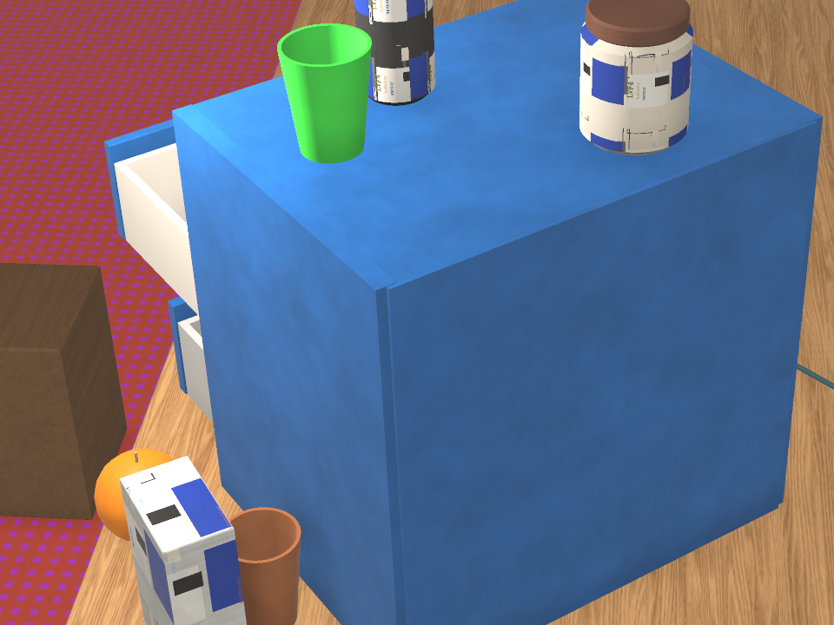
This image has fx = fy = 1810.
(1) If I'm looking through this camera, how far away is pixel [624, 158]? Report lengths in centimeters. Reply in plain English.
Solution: It's 133 centimetres away.
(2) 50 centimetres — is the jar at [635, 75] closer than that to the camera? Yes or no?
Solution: No
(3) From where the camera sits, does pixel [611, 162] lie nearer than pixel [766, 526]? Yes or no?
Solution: Yes
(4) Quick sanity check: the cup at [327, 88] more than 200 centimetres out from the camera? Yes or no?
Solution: No
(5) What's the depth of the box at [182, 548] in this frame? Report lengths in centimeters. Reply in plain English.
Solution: I'd say 134 centimetres.
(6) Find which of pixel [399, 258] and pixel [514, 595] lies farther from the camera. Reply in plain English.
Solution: Pixel [514, 595] is more distant.
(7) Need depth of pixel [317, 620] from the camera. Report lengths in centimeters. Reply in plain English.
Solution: Looks like 149 centimetres.
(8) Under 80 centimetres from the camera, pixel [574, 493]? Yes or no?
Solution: No
